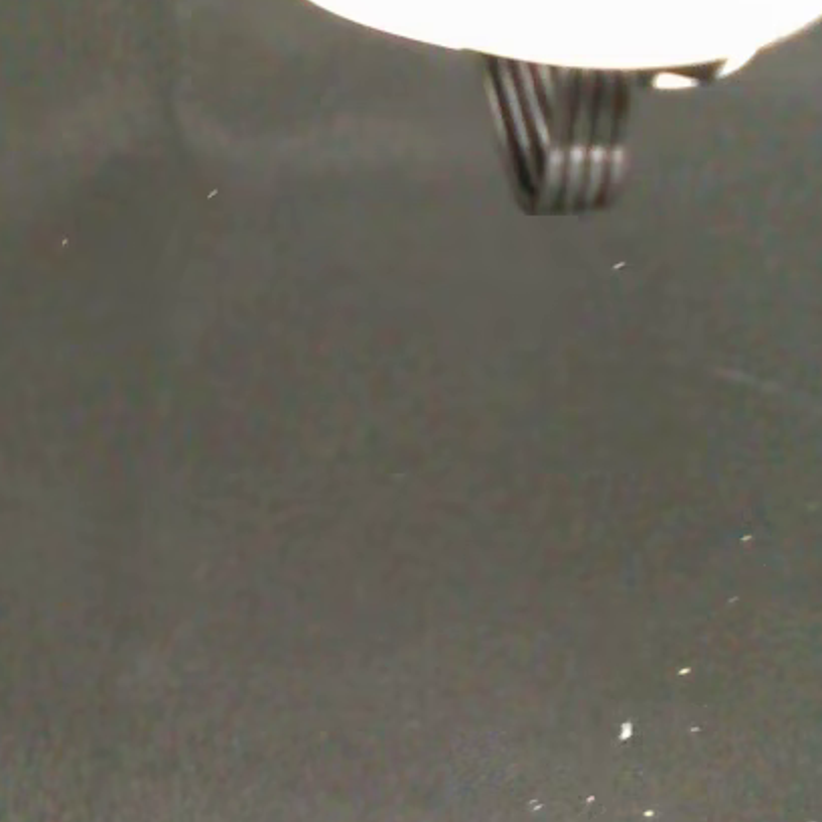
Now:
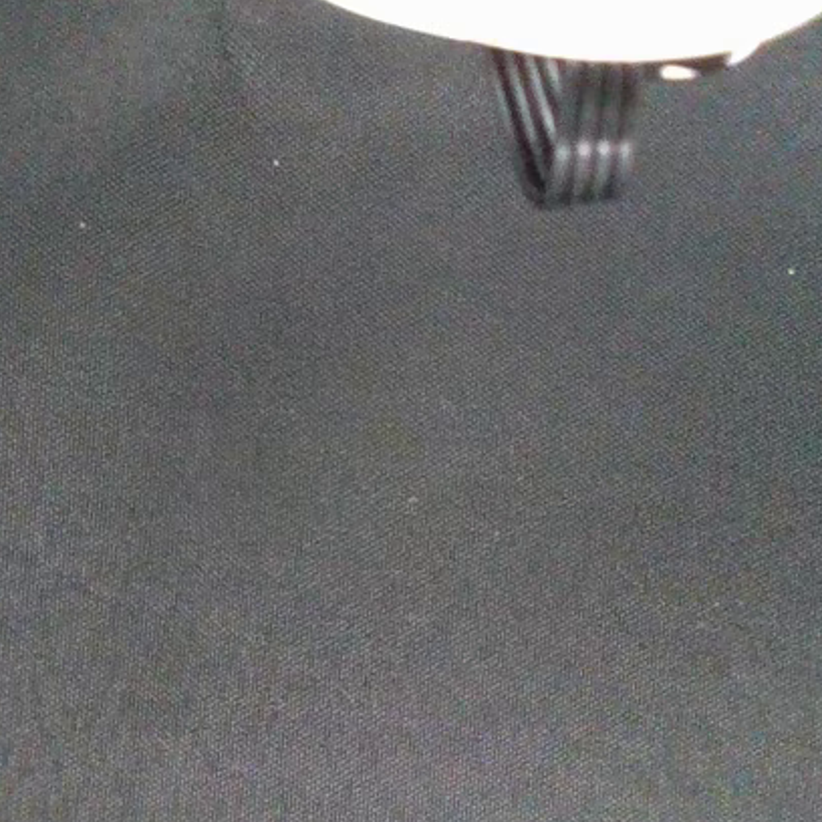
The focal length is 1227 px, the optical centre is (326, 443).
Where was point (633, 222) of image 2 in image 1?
[493, 229]
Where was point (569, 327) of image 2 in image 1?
[447, 312]
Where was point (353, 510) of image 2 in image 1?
[282, 463]
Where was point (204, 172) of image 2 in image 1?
[155, 204]
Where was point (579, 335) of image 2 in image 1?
[455, 318]
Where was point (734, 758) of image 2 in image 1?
[600, 653]
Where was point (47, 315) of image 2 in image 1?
[34, 318]
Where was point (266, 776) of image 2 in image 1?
[219, 681]
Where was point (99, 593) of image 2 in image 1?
[80, 536]
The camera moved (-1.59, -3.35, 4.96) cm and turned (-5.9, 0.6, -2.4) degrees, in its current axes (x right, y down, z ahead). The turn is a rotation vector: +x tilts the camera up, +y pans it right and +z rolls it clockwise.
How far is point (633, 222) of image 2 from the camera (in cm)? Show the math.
Match in image 1: (493, 229)
Lens distortion: small
Without the rotation = (493, 229) rotated by (5.9, -0.6, 2.4) degrees = (495, 104)
Disparity in x = 495 - 633 = -138 px
Pixels from centre = 495 - 326 = 169 px
Depth = (focal length * move right - pixels from centre * move ahead) / disparity = (1227 * (-1.59) - 169 * 4.96) / (-138) = (-1950.93 - 838.24) / (-138) = -2789.17 / (-138) = 20.2 cm
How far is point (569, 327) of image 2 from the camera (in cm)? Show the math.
Match in image 1: (447, 312)
Lens distortion: small
Without the rotation = (447, 312) rotated by (5.9, -0.6, 2.4) degrees = (444, 188)
Disparity in y = 188 - 327 = -139 px
Pixels from centre = 188 - 443 = -255 px
Depth = (focal length * move down - pixels from centre * move ahead) / disparity = (1227 * (-3.35) - (-255) * 4.96) / (-139) = (-4110.45 - (-1264.8)) / (-139) = -2845.65 / (-139) = 20.5 cm
